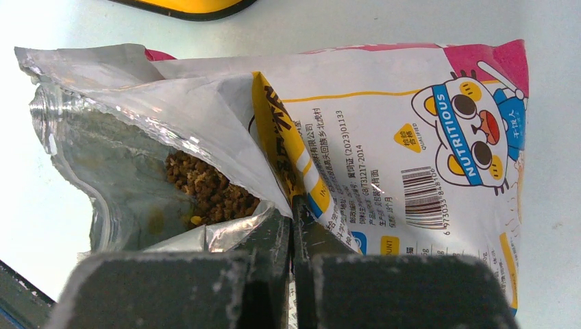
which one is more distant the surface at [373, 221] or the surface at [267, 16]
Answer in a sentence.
The surface at [267, 16] is more distant.
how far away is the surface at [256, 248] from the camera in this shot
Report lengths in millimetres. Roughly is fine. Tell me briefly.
Looks like 81 mm.
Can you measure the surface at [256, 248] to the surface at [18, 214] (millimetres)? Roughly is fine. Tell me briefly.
approx 520 mm
